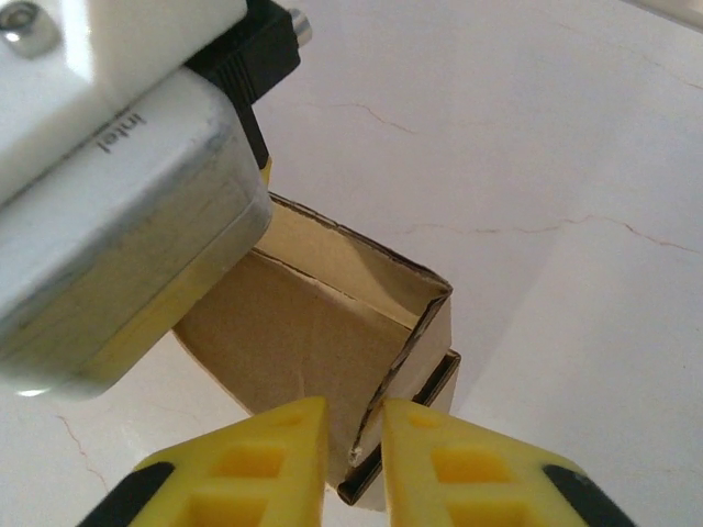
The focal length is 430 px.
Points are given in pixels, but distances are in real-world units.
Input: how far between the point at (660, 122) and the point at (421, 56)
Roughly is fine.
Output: approximately 9 inches
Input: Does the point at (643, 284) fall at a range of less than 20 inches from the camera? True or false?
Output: true
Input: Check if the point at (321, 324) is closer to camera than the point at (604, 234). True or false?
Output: true
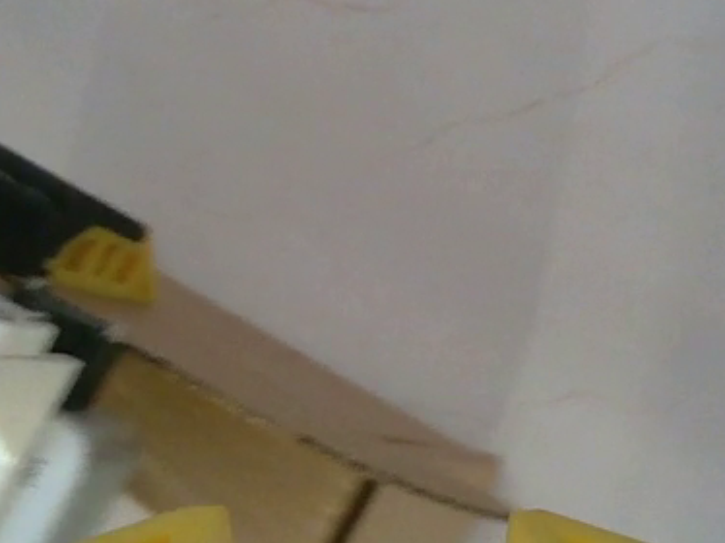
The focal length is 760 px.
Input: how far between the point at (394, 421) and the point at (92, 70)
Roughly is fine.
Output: approximately 13 inches
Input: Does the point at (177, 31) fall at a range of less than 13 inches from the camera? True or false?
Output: false
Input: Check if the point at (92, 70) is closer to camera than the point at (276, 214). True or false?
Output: false
